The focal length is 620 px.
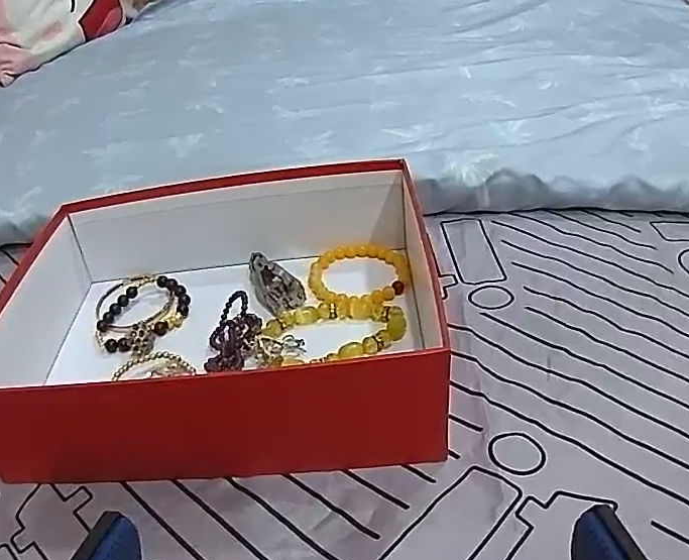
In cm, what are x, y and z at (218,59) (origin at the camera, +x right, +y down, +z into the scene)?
(-15.4, -27.4, 72.8)

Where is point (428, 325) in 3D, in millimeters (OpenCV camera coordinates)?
(40, 22, 299)

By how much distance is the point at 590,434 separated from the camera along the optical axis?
0.27m

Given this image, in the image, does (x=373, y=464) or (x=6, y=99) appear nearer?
(x=373, y=464)

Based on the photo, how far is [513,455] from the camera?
26.4 centimetres

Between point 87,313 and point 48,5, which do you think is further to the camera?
point 48,5

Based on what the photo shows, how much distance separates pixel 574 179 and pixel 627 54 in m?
0.38

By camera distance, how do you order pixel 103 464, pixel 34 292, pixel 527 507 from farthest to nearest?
pixel 34 292 → pixel 103 464 → pixel 527 507

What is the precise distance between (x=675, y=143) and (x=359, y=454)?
1.265 ft

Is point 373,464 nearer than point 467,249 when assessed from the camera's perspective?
Yes

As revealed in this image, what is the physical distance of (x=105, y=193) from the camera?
17.76 inches

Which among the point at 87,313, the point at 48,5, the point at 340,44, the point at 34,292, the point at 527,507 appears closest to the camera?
the point at 527,507

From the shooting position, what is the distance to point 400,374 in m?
0.24

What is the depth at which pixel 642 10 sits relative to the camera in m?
0.89

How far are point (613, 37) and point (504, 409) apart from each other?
67.4 cm

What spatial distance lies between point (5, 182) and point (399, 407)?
0.43m

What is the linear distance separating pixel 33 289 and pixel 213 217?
123 mm

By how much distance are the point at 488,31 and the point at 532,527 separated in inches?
27.21

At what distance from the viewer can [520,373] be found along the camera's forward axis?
0.31m

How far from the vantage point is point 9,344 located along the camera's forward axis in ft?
1.00

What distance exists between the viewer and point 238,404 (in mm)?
242

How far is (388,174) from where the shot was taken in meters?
0.38

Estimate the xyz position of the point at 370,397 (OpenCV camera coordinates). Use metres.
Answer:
(0.010, 0.046, 0.243)
